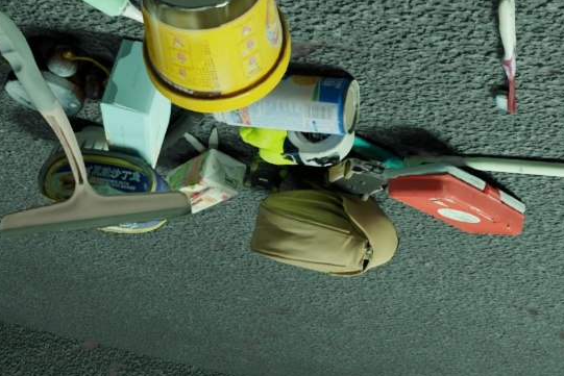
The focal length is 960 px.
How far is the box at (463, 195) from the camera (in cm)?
102.2
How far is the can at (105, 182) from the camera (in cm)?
100.8
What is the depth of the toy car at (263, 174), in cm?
111.7
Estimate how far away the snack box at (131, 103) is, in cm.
98.7
